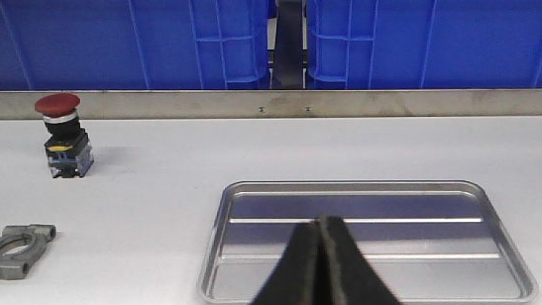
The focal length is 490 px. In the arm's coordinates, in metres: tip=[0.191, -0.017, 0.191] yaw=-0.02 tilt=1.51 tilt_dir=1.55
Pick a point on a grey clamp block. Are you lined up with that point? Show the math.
Grey clamp block: pixel (13, 265)
Going straight down, the gripper lands: below the image
Gap right in the image ≈ -0.218 m
Gap up in the image ≈ 0.187 m
Image right, in the arm's axes = (cos(yaw), sin(yaw)) = (cos(-0.02), sin(-0.02)) = (1.000, -0.020)
Image up, in the arm's axes = (-sin(yaw), cos(yaw)) = (0.020, 1.000)
Move = gap right × image right + gap up × image up = -0.218 × (1.000, -0.020) + 0.187 × (0.020, 1.000) = (-0.214, 0.191) m
Goal = tip + move = (0.191, -0.017) + (-0.214, 0.191) = (-0.023, 0.174) m
Length of the move = √((-0.214)² + 0.191²) = 0.287 m
Lined up (within 0.02 m)? 0.287 ≥ 0.02, so no
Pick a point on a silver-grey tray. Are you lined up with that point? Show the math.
Silver-grey tray: pixel (434, 239)
Going straight down, the gripper lands: below the image
Gap right in the image ≈ 0.096 m
Gap up in the image ≈ 0.232 m
Image right, in the arm's axes = (cos(yaw), sin(yaw)) = (cos(-0.02), sin(-0.02)) = (1.000, -0.020)
Image up, in the arm's axes = (-sin(yaw), cos(yaw)) = (0.020, 1.000)
Move = gap right × image right + gap up × image up = 0.096 × (1.000, -0.020) + 0.232 × (0.020, 1.000) = (0.101, 0.230) m
Goal = tip + move = (0.191, -0.017) + (0.101, 0.230) = (0.292, 0.213) m
Length of the move = √(0.101² + 0.230²) = 0.251 m
Lined up (within 0.02 m)? 0.251 ≥ 0.02, so no
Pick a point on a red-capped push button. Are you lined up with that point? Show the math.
Red-capped push button: pixel (54, 105)
Going straight down, the gripper lands: below the image
Gap right in the image ≈ -0.242 m
Gap up in the image ≈ 0.325 m
Image right, in the arm's axes = (cos(yaw), sin(yaw)) = (cos(-0.02), sin(-0.02)) = (1.000, -0.020)
Image up, in the arm's axes = (-sin(yaw), cos(yaw)) = (0.020, 1.000)
Move = gap right × image right + gap up × image up = -0.242 × (1.000, -0.020) + 0.325 × (0.020, 1.000) = (-0.235, 0.330) m
Goal = tip + move = (0.191, -0.017) + (-0.235, 0.330) = (-0.044, 0.313) m
Length of the move = √((-0.235)² + 0.330²) = 0.405 m
Lined up (within 0.02 m)? 0.405 ≥ 0.02, so no
